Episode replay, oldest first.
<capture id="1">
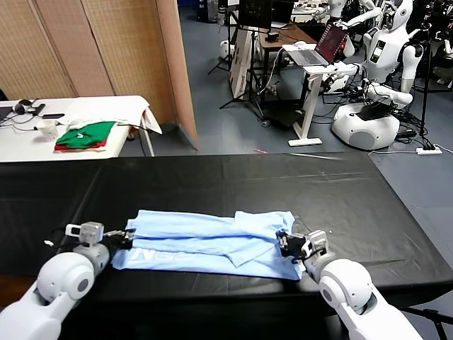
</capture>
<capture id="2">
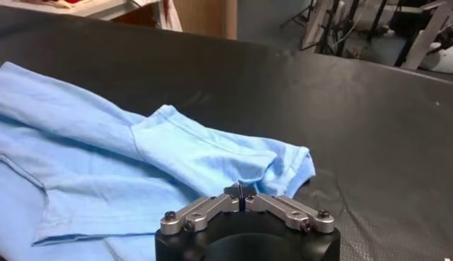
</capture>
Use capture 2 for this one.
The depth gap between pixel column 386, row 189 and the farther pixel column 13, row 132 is 0.05 meters.
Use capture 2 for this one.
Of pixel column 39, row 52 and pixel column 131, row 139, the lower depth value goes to pixel column 131, row 139.
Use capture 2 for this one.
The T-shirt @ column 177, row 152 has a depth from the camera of 0.27 meters.
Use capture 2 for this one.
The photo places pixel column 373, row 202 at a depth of 0.24 meters.
